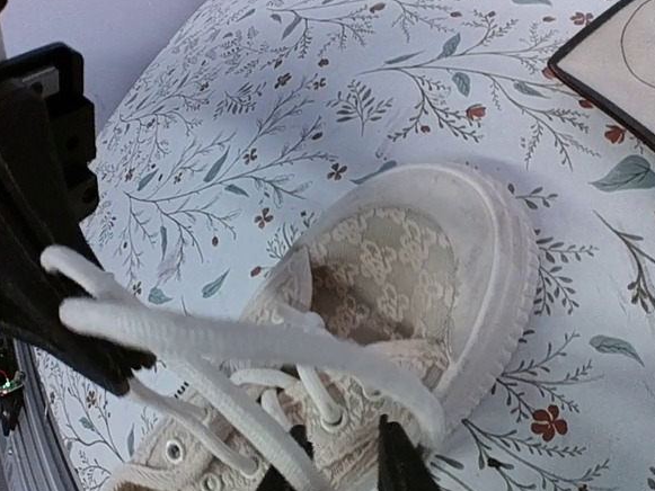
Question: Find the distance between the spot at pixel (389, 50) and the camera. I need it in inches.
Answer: About 9.9 inches

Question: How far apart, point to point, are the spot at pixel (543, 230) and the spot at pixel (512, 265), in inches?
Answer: About 2.1 inches

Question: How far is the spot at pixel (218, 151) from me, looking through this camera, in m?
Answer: About 0.302 meters

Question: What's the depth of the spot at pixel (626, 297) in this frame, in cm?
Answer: About 12.0 centimeters

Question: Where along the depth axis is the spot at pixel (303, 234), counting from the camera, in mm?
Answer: About 155 millimeters

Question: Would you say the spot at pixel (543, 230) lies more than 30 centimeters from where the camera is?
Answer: Nope

